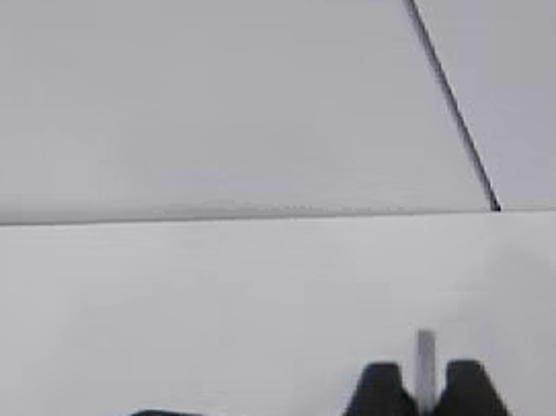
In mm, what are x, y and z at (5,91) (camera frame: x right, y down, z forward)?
(-125, -54, 498)

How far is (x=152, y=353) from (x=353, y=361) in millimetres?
103

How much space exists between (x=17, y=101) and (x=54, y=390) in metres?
0.14

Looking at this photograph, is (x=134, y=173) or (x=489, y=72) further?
(x=134, y=173)

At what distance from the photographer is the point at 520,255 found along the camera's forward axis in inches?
16.25

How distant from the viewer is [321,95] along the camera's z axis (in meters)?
0.43

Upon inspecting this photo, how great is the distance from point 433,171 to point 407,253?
4.0 centimetres

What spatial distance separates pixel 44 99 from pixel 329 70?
15.0cm

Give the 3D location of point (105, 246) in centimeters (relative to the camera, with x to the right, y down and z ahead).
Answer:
(-8.7, 2.0, 53.4)

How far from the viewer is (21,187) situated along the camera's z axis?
22.31 inches

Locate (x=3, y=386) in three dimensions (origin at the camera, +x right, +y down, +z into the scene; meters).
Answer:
(-0.126, 0.083, 0.496)

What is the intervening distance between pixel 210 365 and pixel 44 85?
0.15m

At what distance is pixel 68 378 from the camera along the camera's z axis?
1.580 feet

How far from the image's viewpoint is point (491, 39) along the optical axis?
0.37m

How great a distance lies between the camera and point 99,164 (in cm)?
52.8

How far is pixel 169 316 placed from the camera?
0.48 m

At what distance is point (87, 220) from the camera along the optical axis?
57.7 cm

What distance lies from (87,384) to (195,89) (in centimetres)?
14.3

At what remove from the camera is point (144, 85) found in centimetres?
46.2

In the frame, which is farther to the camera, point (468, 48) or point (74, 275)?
point (74, 275)

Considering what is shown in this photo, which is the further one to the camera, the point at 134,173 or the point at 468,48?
the point at 134,173
